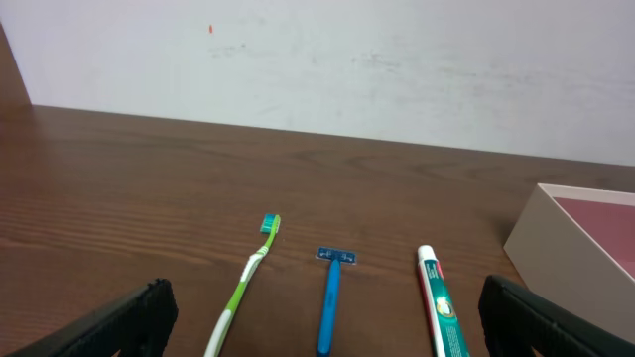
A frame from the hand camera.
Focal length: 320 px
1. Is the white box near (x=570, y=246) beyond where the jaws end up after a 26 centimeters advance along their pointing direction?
no
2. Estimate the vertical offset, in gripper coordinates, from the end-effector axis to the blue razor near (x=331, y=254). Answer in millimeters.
144 millimeters down
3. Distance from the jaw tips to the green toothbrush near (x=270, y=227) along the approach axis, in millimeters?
228 millimeters
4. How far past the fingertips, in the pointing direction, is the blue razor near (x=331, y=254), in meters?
0.20 meters
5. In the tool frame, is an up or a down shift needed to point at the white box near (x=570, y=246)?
down
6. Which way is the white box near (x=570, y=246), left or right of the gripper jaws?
right
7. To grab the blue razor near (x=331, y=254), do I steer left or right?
right
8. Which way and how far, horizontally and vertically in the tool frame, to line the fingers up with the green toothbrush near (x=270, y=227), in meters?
0.06 meters to the left / 0.13 meters down
